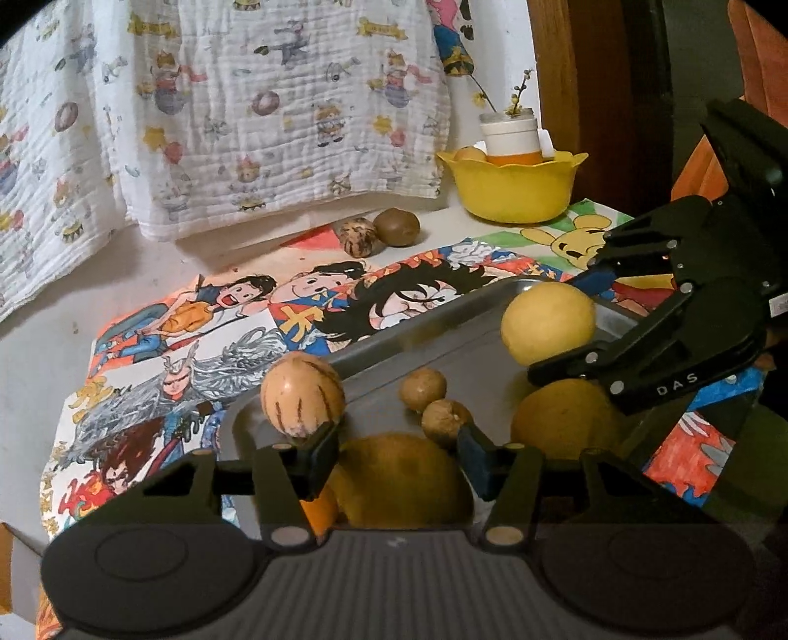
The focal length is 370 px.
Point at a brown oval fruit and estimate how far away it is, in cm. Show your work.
Pixel: (422, 387)
Opposite edges: (402, 401), (442, 375)
Span in pixels = sqrt((442 - 402)^2 + (401 - 375)^2) = 48 px
Real span ≈ 3.0 cm
Distance from the camera = focal length * real span / span in pixels = 370 * 3.0 / 48 = 23.1 cm
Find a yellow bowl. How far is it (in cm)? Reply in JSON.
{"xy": [518, 194], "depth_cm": 43.1}
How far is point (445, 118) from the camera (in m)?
0.479
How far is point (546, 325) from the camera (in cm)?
19.8
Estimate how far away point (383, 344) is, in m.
0.280
